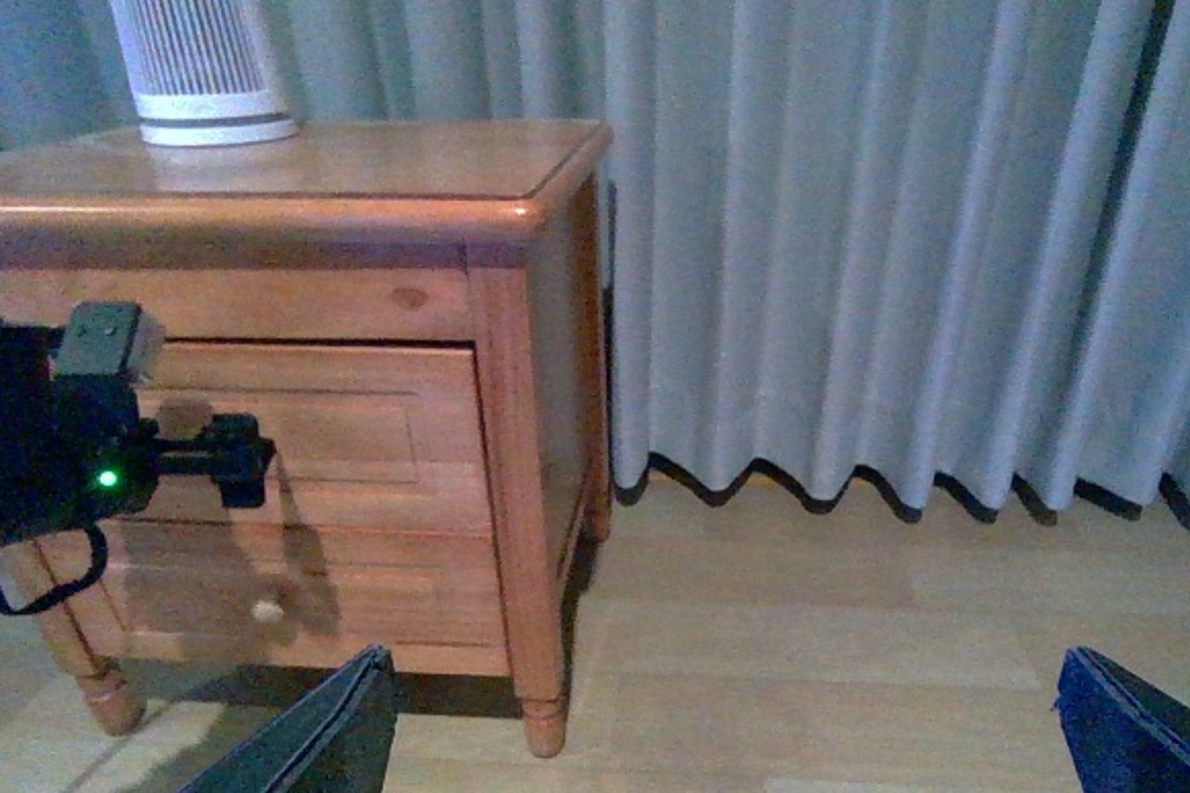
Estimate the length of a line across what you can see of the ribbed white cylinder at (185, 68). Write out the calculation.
Physical size ≈ 11.4 cm
Edge pixels: (130, 82), (273, 48)
Size in the image = sqrt((273 - 130)^2 + (82 - 48)^2) = 147 px
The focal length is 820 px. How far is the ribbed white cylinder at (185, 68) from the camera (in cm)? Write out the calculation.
Distance from the camera = focal length * physical size / size in the image = 820 * 11.4 / 147 = 63.6 cm
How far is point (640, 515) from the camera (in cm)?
113.2
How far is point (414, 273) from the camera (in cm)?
49.1
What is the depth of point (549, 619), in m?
0.64
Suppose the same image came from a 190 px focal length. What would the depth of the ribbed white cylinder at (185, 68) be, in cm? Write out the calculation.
Distance from the camera = focal length * physical size / size in the image = 190 * 11.4 / 147 = 14.7 cm
